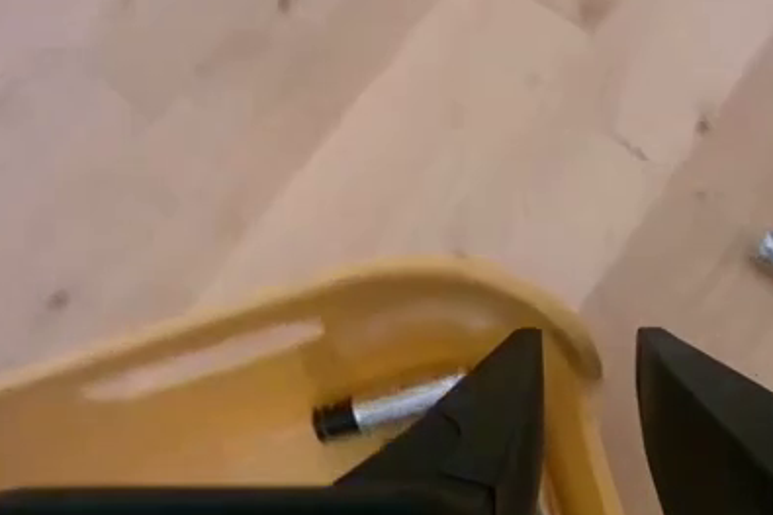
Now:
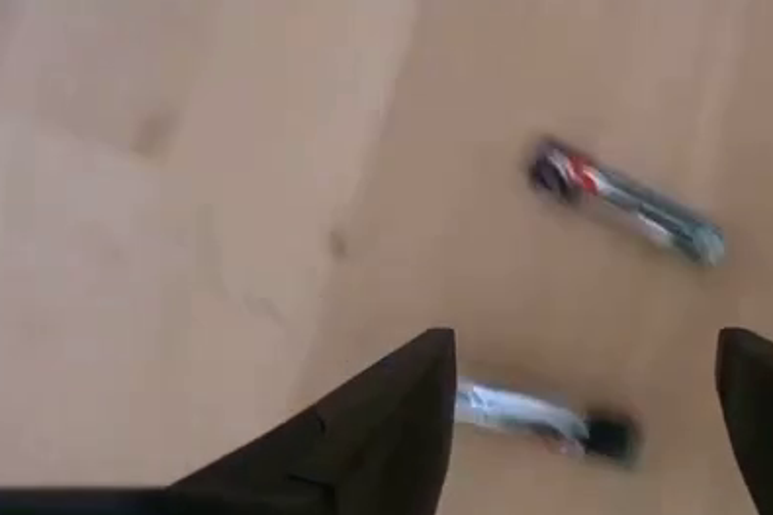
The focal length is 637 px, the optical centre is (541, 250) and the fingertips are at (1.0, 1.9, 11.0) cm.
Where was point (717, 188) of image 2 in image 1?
out of view
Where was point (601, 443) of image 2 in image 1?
out of view
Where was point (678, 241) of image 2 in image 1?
out of view
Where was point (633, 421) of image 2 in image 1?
out of view
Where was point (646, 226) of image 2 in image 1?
out of view
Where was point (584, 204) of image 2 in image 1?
out of view
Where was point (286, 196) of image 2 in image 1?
[676, 81]
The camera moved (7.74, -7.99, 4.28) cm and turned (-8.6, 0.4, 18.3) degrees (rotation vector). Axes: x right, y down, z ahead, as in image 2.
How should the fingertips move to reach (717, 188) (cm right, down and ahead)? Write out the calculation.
In image 1: out of view, so can't triangulate
Depth ≈ 14.3 cm
Right of the camera = (x - centre x) * depth / focal length = (717 - 541) * 14.3 / 637 = 4.0 cm
Down from the camera = (y - centre y) * depth / focal length = (188 - 250) * 14.3 / 637 = -1.4 cm
Offset = (right, down, depth) - fingertips = (4.0, -1.4, 14.3) - (1.0, 1.9, 11.0) = (3.0, -3.3, 3.3) cm
Between the fingers? no
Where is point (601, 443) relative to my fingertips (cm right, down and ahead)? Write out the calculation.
In image 1: out of view, so can't triangulate
Depth ≈ 14.1 cm
Right of the camera = (x - centre x) * depth / focal length = (601 - 541) * 14.1 / 637 = 1.3 cm
Down from the camera = (y - centre y) * depth / focal length = (443 - 250) * 14.1 / 637 = 4.3 cm
Offset = (right, down, depth) - fingertips = (1.3, 4.3, 14.1) - (1.0, 1.9, 11.0) = (0.3, 2.4, 3.1) cm
Between the fingers? no
